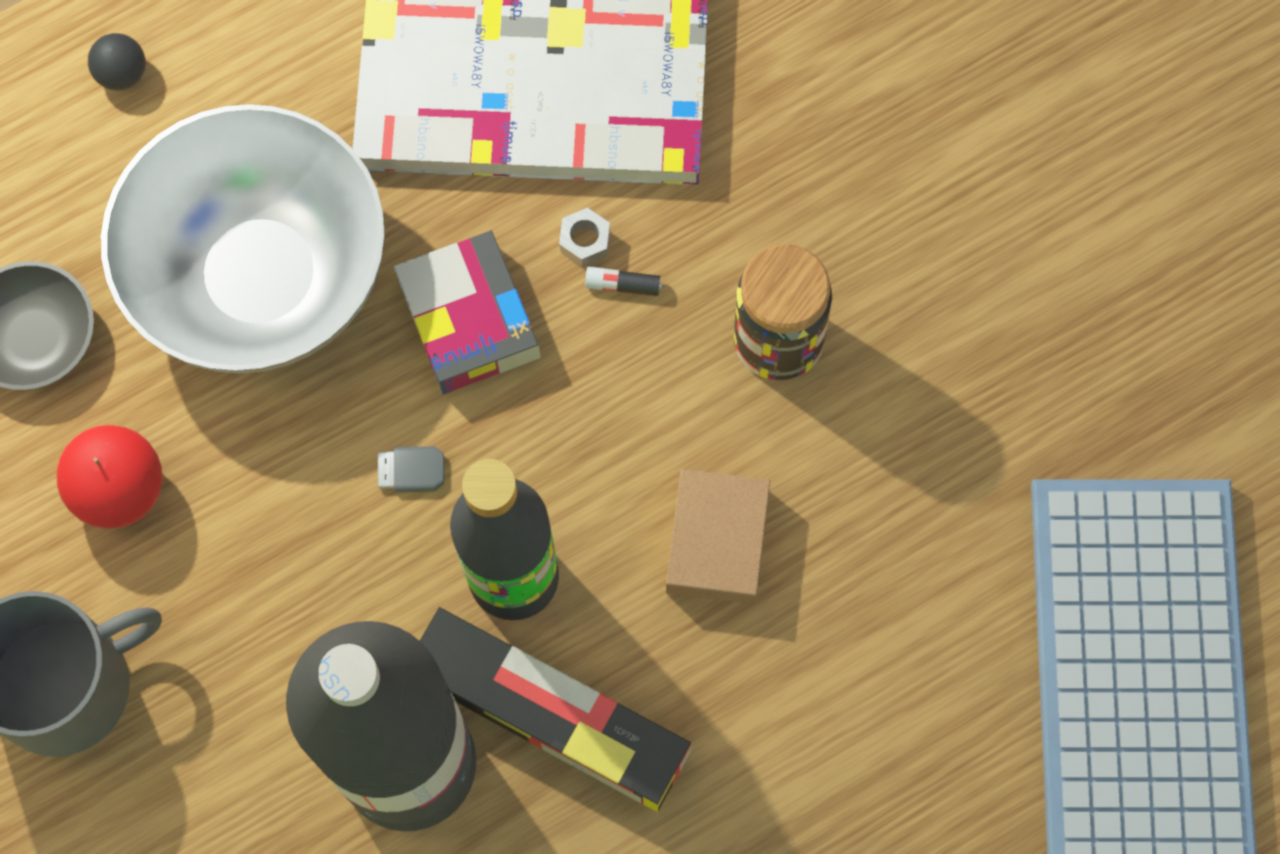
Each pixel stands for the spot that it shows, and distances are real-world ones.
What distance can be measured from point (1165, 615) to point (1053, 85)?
384 mm

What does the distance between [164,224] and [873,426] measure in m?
0.498

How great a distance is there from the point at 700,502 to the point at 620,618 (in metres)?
0.092

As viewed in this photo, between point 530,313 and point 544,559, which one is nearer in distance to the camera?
point 544,559

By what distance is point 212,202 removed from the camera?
1679 millimetres

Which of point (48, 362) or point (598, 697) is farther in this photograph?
point (48, 362)

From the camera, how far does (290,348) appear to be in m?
1.639

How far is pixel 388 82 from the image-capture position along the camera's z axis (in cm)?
169.1

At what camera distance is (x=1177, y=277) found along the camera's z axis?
65.69 inches

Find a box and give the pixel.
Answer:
(555, 711)

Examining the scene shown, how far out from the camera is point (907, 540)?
161.9 centimetres

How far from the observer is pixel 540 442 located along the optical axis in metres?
1.641

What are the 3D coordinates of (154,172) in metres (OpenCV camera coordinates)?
(-0.325, -0.170, 1.645)

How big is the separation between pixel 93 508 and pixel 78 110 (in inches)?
12.09

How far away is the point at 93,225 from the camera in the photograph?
168.9cm

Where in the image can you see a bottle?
(382, 725)

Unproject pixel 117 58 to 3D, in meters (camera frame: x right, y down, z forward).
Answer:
(-0.358, -0.252, 1.682)

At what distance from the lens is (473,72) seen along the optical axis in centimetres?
169.2

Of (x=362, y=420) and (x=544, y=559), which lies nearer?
(x=544, y=559)
